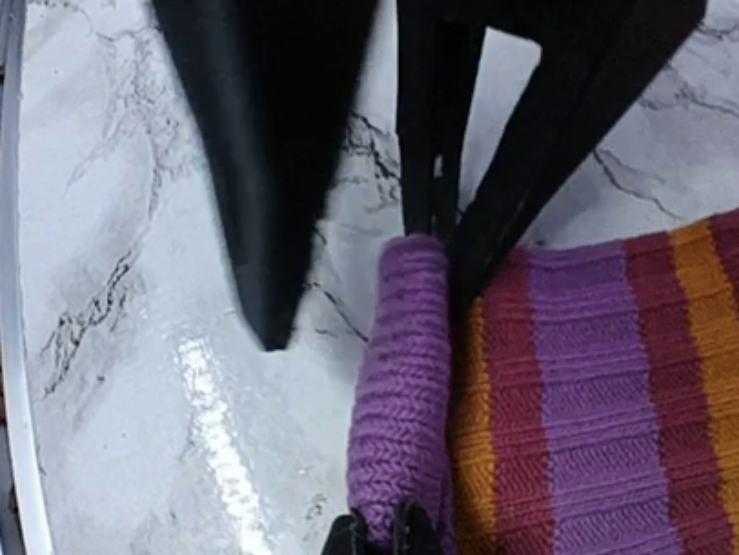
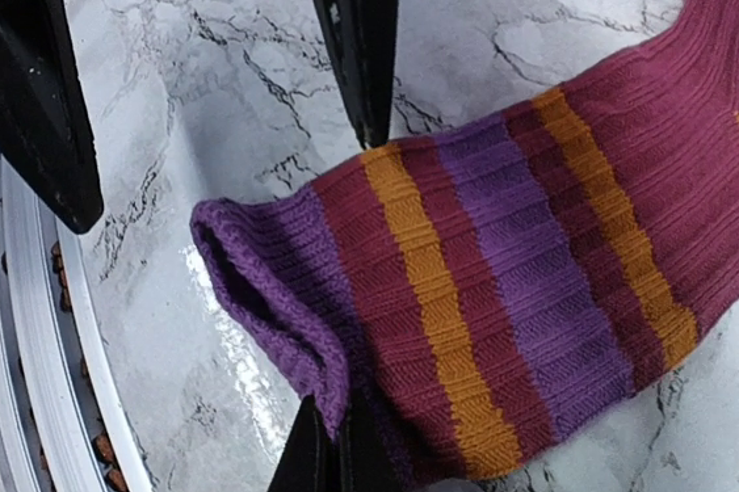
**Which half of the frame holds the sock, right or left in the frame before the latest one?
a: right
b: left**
a

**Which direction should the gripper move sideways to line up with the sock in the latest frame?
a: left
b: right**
b

